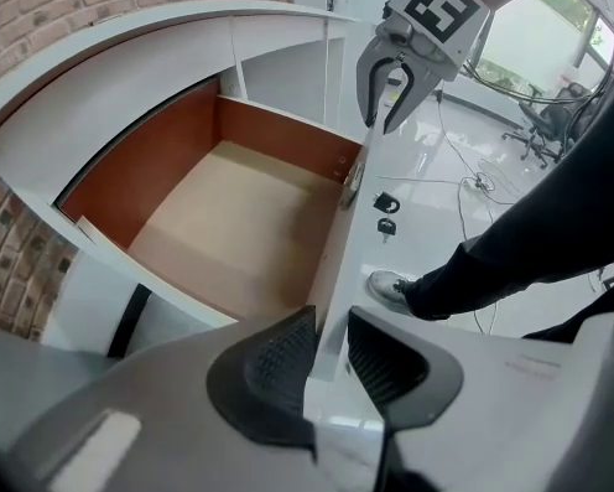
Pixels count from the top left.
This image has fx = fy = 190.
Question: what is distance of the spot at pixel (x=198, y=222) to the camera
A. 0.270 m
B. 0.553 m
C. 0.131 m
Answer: A

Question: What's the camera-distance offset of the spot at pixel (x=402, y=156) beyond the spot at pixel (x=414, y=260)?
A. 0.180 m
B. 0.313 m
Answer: B

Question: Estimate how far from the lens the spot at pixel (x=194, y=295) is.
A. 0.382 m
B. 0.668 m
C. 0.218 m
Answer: C

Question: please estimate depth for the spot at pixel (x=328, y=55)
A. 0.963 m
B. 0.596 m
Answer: B

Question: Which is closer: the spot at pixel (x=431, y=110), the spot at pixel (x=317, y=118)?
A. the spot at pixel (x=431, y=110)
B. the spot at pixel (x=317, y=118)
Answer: B

